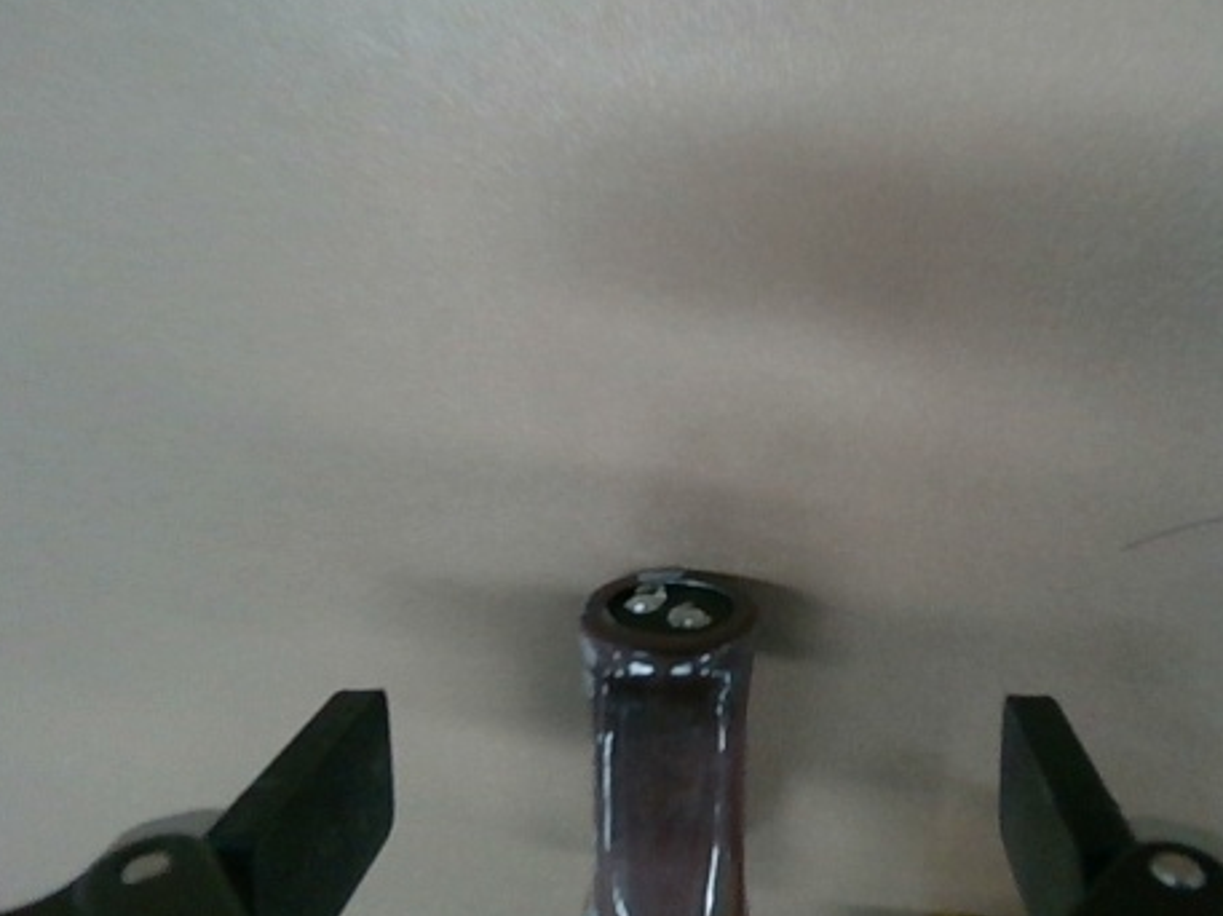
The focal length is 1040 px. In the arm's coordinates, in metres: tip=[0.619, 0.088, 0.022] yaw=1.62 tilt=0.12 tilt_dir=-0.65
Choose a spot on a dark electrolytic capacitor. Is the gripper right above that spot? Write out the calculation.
Dark electrolytic capacitor: at (665, 636)
Spot straight below the gripper: (698, 741)
Offset right in the image ≈ -0.006 m
Offset up in the image ≈ 0.016 m
Image right, in the arm's axes = (cos(yaw), sin(yaw)) = (cos(1.62), sin(1.62)) = (-0.049, 0.999)
Image up, in the arm's axes = (-sin(yaw), cos(yaw)) = (-0.999, -0.049)
Move = offset right × image right + offset up × image up = -0.006 × (-0.049, 0.999) + 0.016 × (-0.999, -0.049) = (-0.016, -0.007) m
Goal = tip + move = (0.619, 0.088) + (-0.016, -0.007) = (0.603, 0.081) m
Length of the move = √((-0.016)² + (-0.007)²) = 0.017 m
Lined up (within 0.02 m)? 0.017 < 0.02, so yes
